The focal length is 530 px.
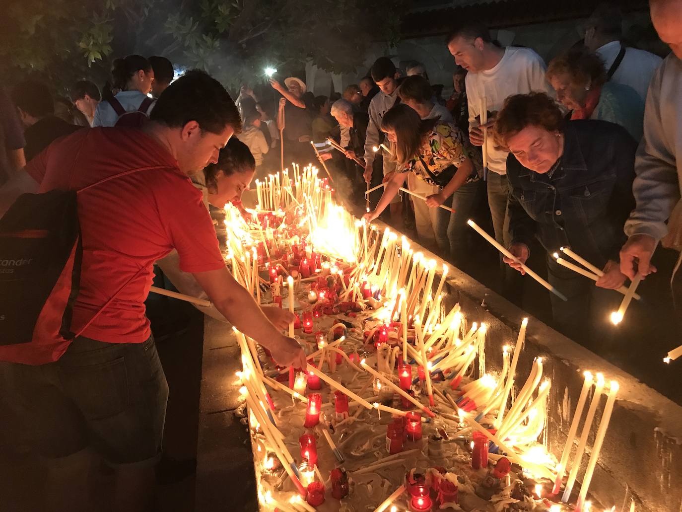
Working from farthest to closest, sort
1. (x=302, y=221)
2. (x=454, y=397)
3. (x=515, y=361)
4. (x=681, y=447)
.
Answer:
(x=302, y=221)
(x=454, y=397)
(x=515, y=361)
(x=681, y=447)

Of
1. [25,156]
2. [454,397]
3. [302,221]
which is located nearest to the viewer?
[454,397]

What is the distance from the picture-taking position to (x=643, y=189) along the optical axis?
2273 millimetres

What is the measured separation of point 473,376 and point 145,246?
209 cm

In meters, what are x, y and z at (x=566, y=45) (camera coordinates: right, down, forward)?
(5.98, -5.59, 14.13)

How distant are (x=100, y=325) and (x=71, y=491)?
0.82 meters

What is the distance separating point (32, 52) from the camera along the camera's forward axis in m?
7.37

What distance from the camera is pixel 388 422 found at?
2678mm

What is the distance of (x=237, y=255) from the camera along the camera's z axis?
14.3 feet

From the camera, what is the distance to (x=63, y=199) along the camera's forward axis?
167 centimetres

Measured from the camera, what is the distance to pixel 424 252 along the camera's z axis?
399cm

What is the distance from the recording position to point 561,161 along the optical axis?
2738mm

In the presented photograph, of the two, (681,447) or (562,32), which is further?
(562,32)

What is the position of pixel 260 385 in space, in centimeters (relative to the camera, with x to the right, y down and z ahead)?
(-38, 61, 252)

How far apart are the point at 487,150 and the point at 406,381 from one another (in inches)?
77.3

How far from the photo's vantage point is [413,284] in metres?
3.61

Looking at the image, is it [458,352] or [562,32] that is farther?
[562,32]

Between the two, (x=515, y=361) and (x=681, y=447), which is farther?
(x=515, y=361)

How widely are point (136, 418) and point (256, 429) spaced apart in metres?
0.67

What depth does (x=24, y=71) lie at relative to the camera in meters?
7.82

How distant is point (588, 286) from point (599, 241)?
369mm

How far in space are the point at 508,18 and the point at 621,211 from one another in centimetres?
1270

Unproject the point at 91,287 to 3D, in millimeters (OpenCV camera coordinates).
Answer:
(-850, 106, 1809)
